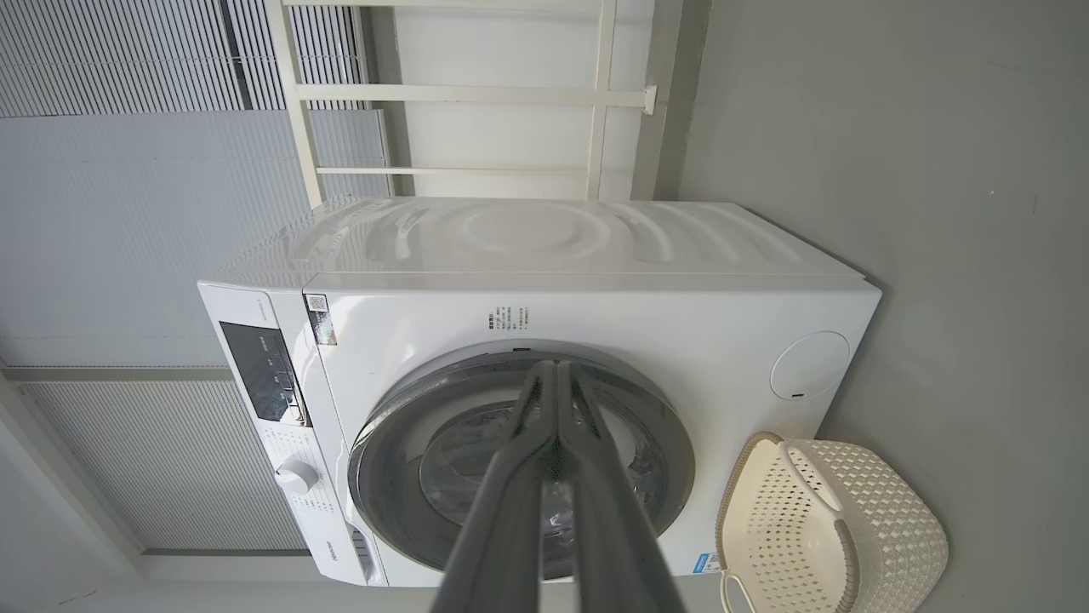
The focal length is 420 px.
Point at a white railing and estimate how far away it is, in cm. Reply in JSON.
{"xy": [300, 92], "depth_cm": 96.7}
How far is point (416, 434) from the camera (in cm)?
51.3
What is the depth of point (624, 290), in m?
0.443
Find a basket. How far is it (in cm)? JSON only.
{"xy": [871, 567], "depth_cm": 36.5}
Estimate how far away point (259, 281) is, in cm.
44.1
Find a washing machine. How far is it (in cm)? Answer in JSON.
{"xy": [391, 312], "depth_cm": 43.8}
